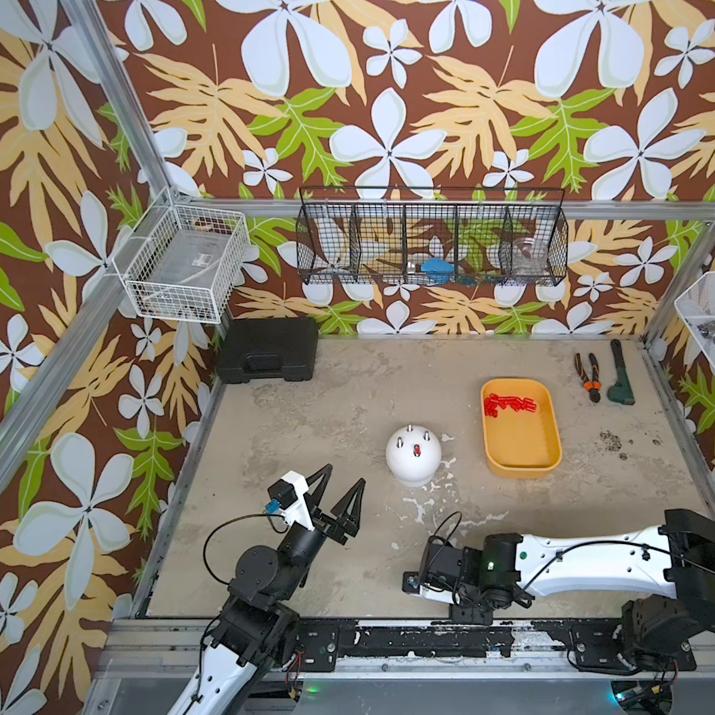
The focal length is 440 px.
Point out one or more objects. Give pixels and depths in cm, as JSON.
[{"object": "orange handled pliers", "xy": [593, 386], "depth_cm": 110.9}, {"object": "white wire basket", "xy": [187, 263], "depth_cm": 87.0}, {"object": "black plastic tool case", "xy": [285, 348], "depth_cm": 120.4}, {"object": "black wire basket", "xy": [389, 236], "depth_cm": 99.6}, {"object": "green pipe wrench", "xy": [621, 391], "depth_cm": 109.9}]
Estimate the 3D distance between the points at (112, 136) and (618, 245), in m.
1.063
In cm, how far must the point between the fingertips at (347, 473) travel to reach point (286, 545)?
14.1
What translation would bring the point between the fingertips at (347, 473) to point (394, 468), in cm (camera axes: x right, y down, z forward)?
7.0, 2.4, 17.2
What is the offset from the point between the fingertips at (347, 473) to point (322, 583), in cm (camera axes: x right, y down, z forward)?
-6.3, 22.8, 9.8
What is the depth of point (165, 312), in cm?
80.9
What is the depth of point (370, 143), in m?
0.858
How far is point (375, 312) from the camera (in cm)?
120.7
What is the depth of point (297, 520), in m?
0.655
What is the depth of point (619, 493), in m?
0.940
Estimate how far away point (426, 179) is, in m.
0.913
